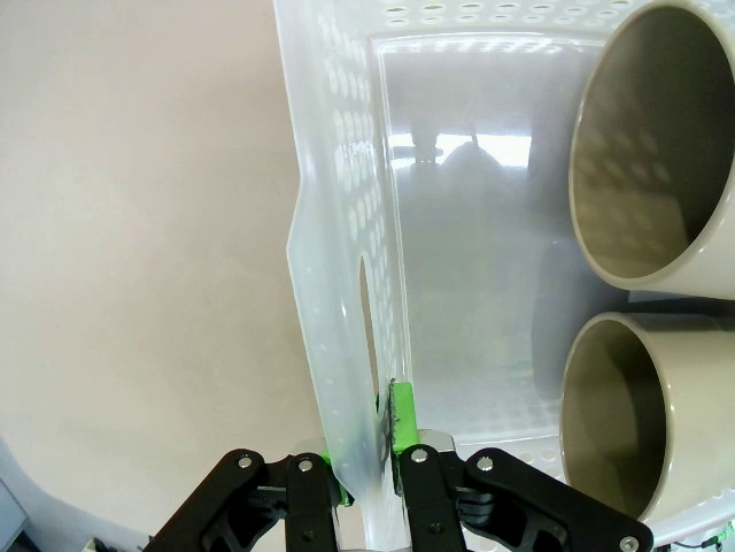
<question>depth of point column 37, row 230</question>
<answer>7.3in.</answer>
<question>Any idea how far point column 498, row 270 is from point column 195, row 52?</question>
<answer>6.2in.</answer>
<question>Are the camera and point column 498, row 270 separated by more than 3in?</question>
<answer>Yes.</answer>
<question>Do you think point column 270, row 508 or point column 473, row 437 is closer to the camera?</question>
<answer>Point column 270, row 508.</answer>
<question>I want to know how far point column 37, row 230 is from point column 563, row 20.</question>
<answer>11.1in.</answer>
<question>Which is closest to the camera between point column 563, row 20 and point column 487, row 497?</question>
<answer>Point column 487, row 497.</answer>
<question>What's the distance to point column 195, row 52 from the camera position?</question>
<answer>5.7in.</answer>
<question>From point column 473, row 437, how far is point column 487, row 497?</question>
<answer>4.9in.</answer>
